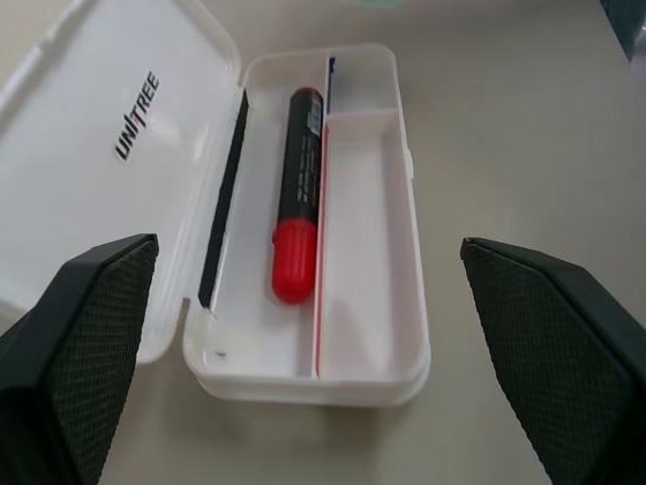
Imagine someone sliding the lid at 100,144 over to the thin black strip at 233,156. Right or left, in the image? -> right
The lid at 100,144 is where the red marker at 295,233 has to end up. Which way does it move, left or right? -> left
Fingers open to 0.04 metres. Is the red marker at 295,233 too wide for them? (Y/N) -> N.
With respect to the picture, does the red marker at 295,233 head down or up to reach the lid at 100,144? -> up
Going by the picture alone, is the thin black strip at 233,156 up or down from the red marker at 295,233? One word. -> up
